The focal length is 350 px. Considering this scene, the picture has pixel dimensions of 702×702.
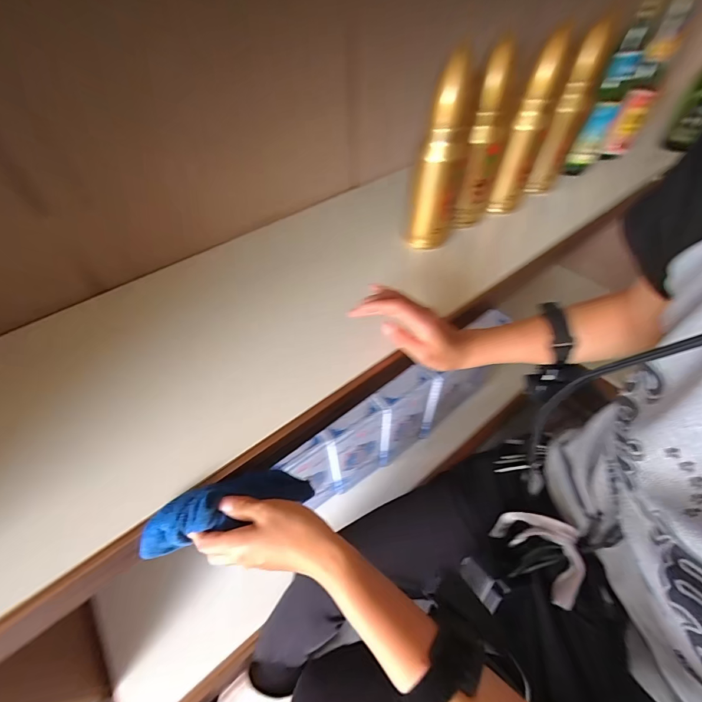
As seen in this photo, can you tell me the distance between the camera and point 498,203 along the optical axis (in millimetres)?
609

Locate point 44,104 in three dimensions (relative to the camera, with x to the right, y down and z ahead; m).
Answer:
(-0.311, -0.250, 0.350)

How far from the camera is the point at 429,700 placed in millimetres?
238

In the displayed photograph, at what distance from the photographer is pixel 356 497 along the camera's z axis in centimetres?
82.3

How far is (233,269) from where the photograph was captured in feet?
1.980

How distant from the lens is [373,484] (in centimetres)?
84.7

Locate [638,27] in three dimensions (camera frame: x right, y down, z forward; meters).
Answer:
(0.442, -0.497, 0.544)

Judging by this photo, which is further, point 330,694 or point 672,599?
point 330,694

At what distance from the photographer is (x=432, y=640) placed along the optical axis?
26.1 cm

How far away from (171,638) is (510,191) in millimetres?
1058

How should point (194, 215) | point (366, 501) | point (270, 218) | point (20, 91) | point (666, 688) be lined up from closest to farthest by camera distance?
point (666, 688) < point (20, 91) < point (194, 215) < point (270, 218) < point (366, 501)

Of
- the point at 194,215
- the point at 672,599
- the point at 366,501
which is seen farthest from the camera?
the point at 366,501

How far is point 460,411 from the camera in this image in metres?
0.929

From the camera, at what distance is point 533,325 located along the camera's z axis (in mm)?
418

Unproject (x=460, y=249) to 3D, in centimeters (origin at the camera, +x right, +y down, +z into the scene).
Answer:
(20.1, -18.8, 64.8)

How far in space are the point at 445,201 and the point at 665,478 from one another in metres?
0.424

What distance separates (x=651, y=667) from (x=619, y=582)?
68 millimetres

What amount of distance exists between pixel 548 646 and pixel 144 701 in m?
0.707

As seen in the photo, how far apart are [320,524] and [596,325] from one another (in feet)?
1.179

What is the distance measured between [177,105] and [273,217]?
291 millimetres

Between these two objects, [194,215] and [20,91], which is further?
[194,215]

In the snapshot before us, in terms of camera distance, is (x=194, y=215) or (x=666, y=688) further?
(x=194, y=215)

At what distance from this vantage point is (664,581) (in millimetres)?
211
